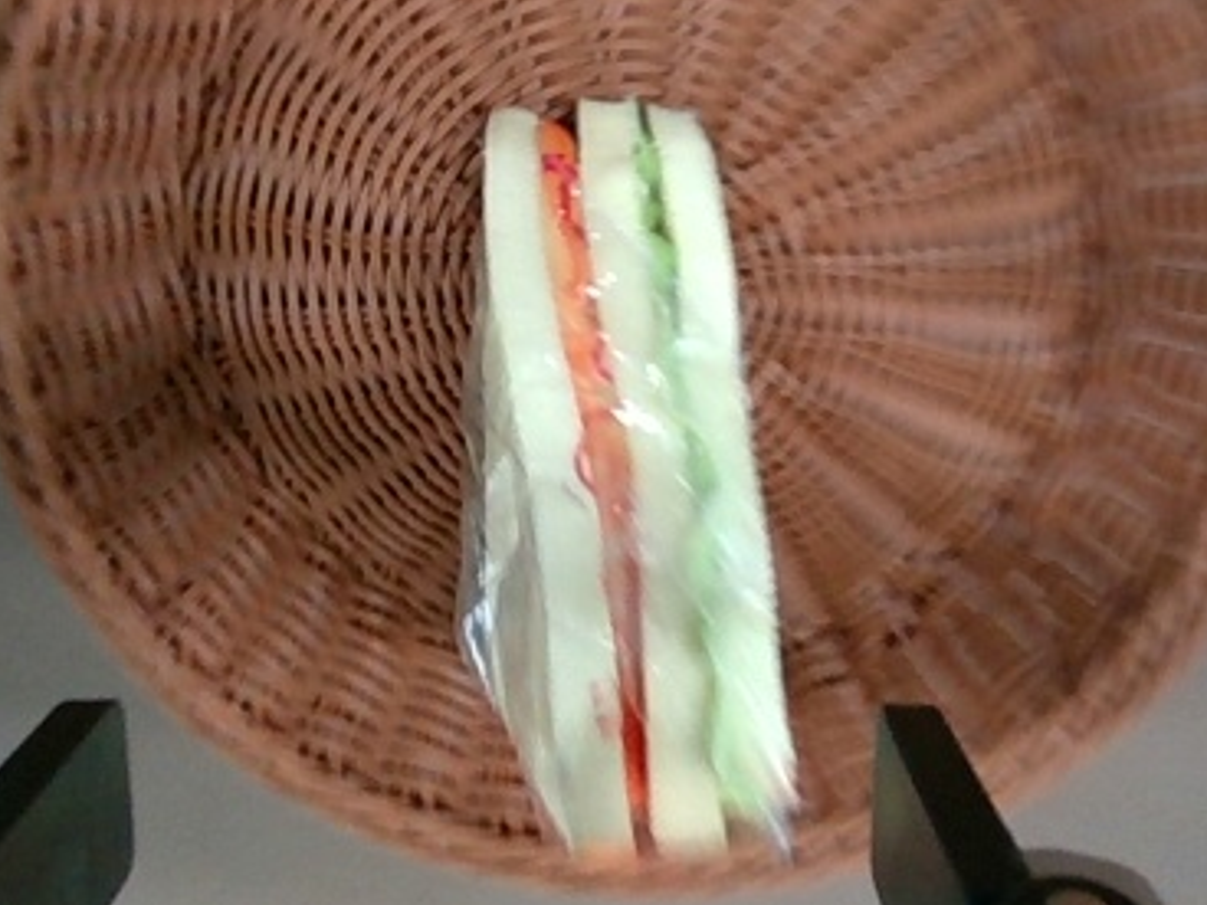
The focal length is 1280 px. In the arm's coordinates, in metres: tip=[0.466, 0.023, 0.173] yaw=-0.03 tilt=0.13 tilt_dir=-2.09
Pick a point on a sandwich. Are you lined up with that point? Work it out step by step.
Sandwich: at (631, 644)
Going straight down, the gripper lands at: (562, 482)
Gap right in the image ≈ 0.013 m
Gap up in the image ≈ -0.025 m
Image right, in the arm's axes = (cos(yaw), sin(yaw)) = (cos(-0.03), sin(-0.03)) = (1.000, -0.030)
Image up, in the arm's axes = (-sin(yaw), cos(yaw)) = (0.030, 1.000)
Move = gap right * image right + gap up * image up = 0.013 * (1.000, -0.030) + (-0.025) * (0.030, 1.000) = (0.012, -0.025) m
New position = tip + move = (0.466, 0.023) + (0.012, -0.025) = (0.478, -0.002) m
Distance to move = sqrt(0.012^2 + (-0.025)^2) = 0.028 m
Lined up (within 0.02 m)? 0.028 >= 0.02, so no
